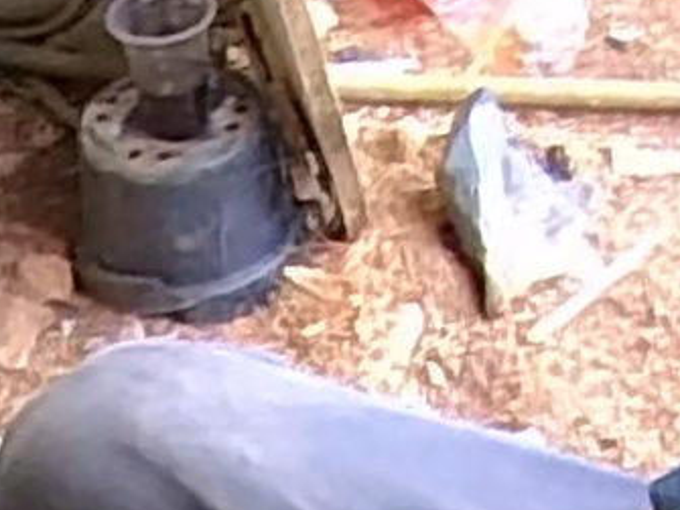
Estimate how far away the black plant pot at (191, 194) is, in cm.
107.8
